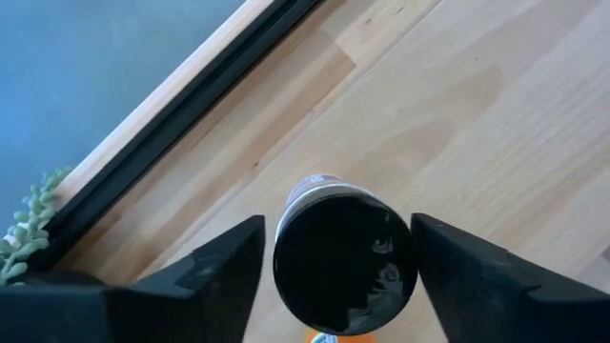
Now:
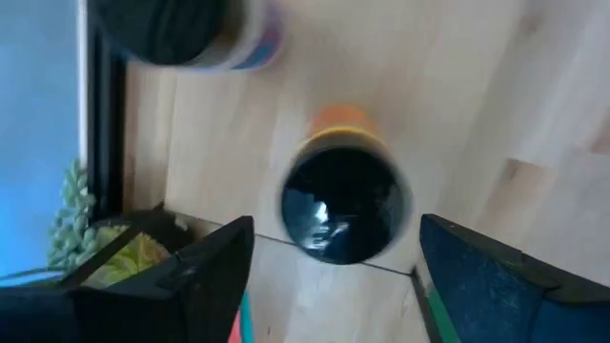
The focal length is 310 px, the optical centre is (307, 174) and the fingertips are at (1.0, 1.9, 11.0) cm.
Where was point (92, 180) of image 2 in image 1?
[61, 218]
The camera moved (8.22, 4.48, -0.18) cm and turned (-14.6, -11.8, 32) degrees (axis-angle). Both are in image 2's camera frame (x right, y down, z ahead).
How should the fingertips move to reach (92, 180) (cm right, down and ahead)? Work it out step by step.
Match in image 1: (61, 218)
Lens distortion: small
Without the rotation = (61, 218) rotated by (14.6, 11.8, -32) degrees = (187, 231)
Shift in x = 187 - 92 = 95 px
Pixels from centre = 187 - 307 = -120 px
Depth = (focal length * move right - pixels from centre * move ahead) / shift = (310 * 8.22 - (-120) * (-0.18)) / 95 = (2548.2 - 21.6) / 95 = 2526.6 / 95 = 26.6 cm
Right of the camera: about -18.6 cm
Down from the camera: about 0.6 cm
Offset = (right, down, depth) - fingertips = (-18.6, 0.6, 26.6) - (1.0, 1.9, 11.0) = (-19.6, -1.3, 15.6) cm
Would closing now pinch that exact spot? no
